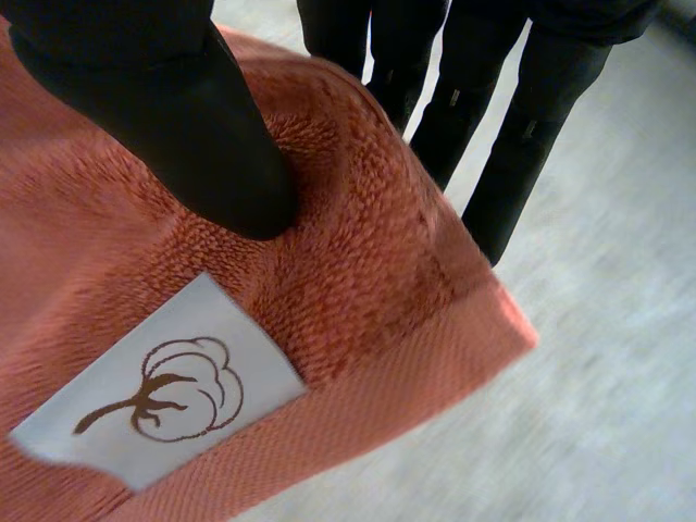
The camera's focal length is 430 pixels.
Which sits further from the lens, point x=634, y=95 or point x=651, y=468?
Point x=634, y=95 lies farther out.

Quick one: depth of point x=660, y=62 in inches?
Roughly 27.7 in.

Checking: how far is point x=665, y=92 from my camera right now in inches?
It's roughly 27.1 in from the lens.

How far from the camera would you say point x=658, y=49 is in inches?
28.0 in.

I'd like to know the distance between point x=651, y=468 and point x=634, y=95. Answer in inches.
21.6 in

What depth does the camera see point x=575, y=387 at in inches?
Approximately 21.3 in.

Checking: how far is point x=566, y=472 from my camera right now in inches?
About 20.1 in.

